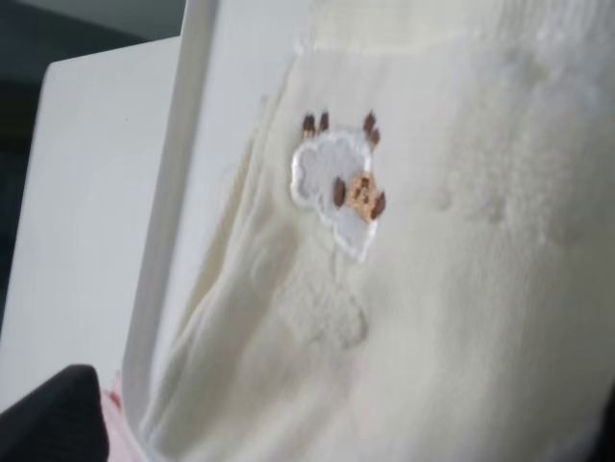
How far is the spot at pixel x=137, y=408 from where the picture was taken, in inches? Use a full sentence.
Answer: The distance between the lens and the spot at pixel x=137, y=408 is 13.0 inches.
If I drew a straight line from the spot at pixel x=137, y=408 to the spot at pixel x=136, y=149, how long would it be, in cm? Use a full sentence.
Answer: A straight line from the spot at pixel x=137, y=408 to the spot at pixel x=136, y=149 would be 15.4 centimetres long.
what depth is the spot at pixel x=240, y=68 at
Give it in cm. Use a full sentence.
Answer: From the viewpoint of this photo, the spot at pixel x=240, y=68 is 26.5 centimetres away.
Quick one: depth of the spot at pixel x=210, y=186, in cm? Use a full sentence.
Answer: From where the picture was taken, the spot at pixel x=210, y=186 is about 28.4 centimetres away.
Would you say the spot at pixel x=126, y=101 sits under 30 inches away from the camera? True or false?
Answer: True.
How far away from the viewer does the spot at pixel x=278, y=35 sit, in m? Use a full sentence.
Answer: The spot at pixel x=278, y=35 is at a depth of 0.241 metres.
